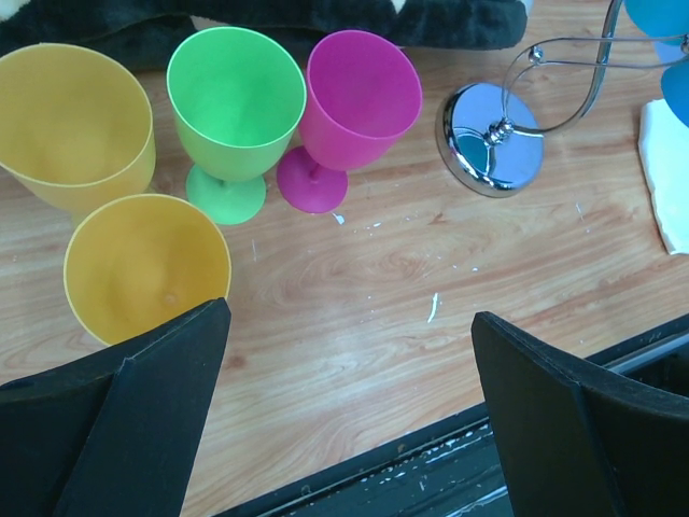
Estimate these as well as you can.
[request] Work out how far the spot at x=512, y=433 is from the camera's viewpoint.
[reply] Roughly 110 millimetres.
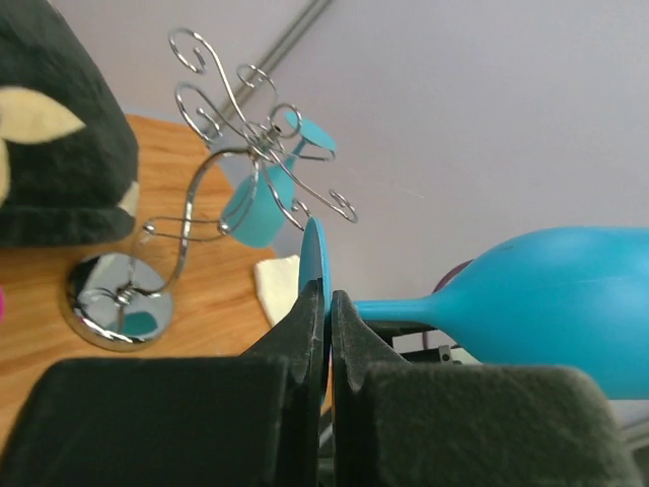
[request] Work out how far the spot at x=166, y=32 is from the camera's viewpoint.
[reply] Roughly 713 millimetres.
